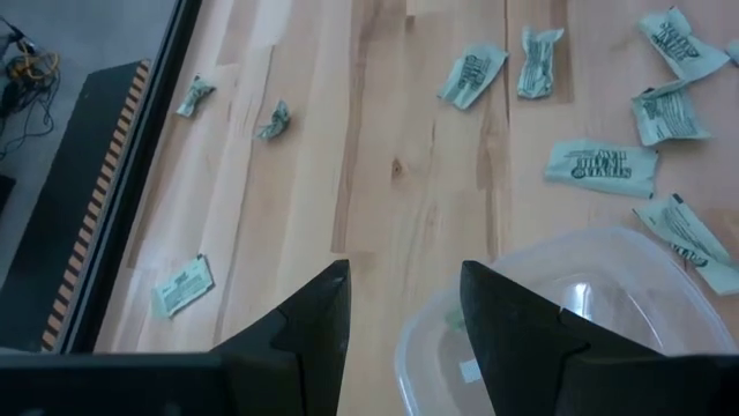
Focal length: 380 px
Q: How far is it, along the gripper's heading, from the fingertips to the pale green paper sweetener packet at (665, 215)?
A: 106 mm forward.
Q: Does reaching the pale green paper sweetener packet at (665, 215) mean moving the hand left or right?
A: Going by the photo, right.
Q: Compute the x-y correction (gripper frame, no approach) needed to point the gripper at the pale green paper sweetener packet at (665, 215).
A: Move 160 mm right and 20 mm down.
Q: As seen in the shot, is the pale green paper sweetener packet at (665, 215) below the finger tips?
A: No.
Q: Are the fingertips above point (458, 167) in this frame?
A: No.
